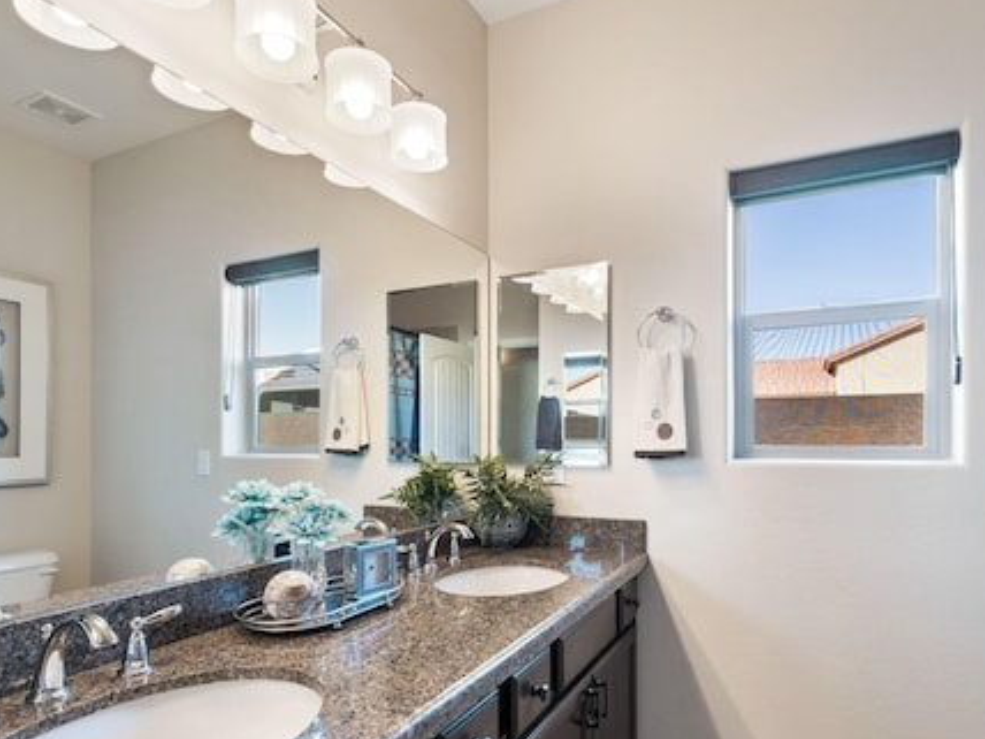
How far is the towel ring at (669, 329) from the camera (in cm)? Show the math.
Edge pixels: (637, 331), (696, 331)
True span ~ 18.5 cm
Apparent span = 696 - 637 = 59 px
Focal length ~ 600 px
Depth = focal length * true span / apparent span = 600 * 18.5 / 59 = 188.1 cm
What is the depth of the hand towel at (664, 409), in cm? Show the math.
Edge pixels: (661, 348), (660, 456)
True span ~ 32.6 cm
Apparent span = sqrt((661 - 660)**2 + (456 - 348)**2) = 108 px
Depth = focal length * true span / apparent span = 600 * 32.6 / 108 = 181.1 cm
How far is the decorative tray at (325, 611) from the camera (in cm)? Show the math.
Edge pixels: (234, 619), (400, 599)
True span ~ 33.0 cm
Apparent span = sqrt((400 - 234)**2 + (619 - 599)**2) = 167 px
Depth = focal length * true span / apparent span = 600 * 33.0 / 167 = 118.6 cm
